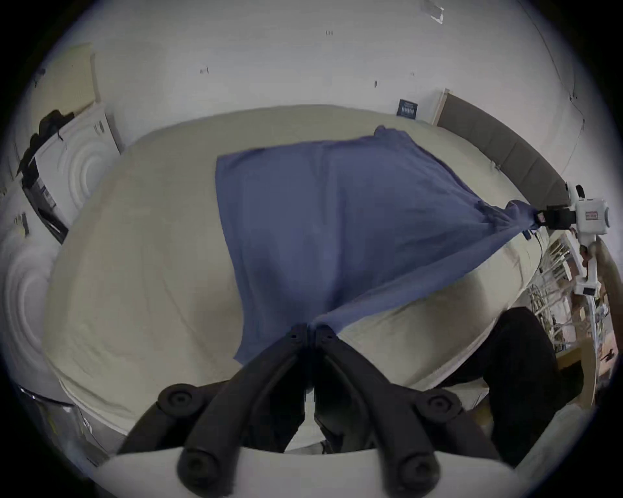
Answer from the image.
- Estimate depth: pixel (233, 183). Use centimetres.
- 30.3 cm.
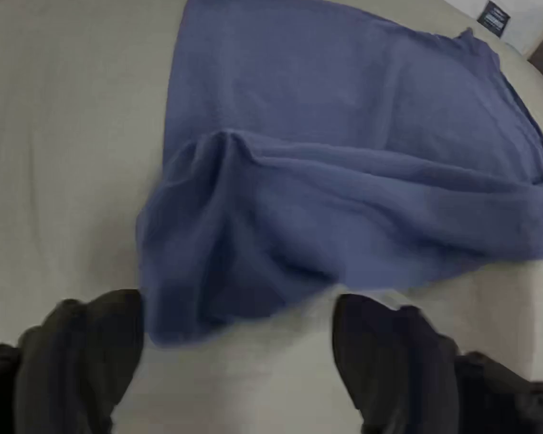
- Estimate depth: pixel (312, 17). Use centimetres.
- 27.0 cm.
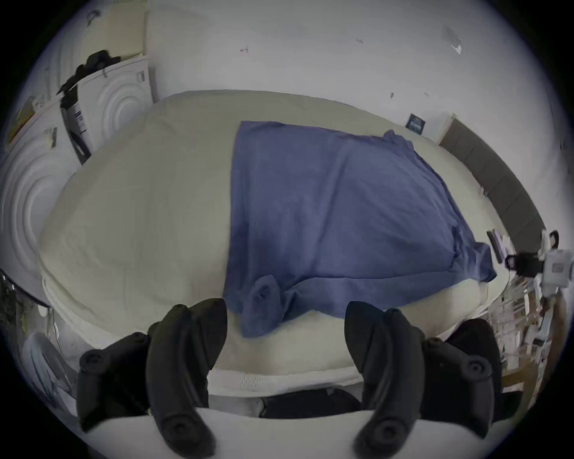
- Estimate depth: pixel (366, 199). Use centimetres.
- 28.7 cm.
